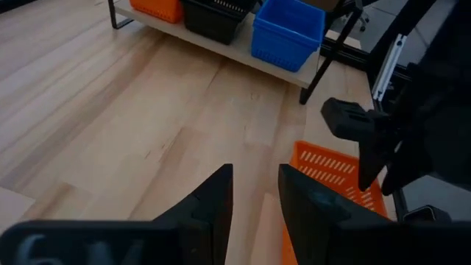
For pointing at the black basket at <215, 17>, the required shift in the wrist image is up.
Horizontally, the blue basket at <277, 48> is offset from the gripper to the right.
Looking down the gripper's axis, the fingertips are behind the orange basket at <331, 166> by 8 in.
The lateral correction needed for the black basket at <215, 17> is to the left.
Counting only the direction the gripper points, the blue basket at <277, 48> is ahead of the jaw tips by 13 in.
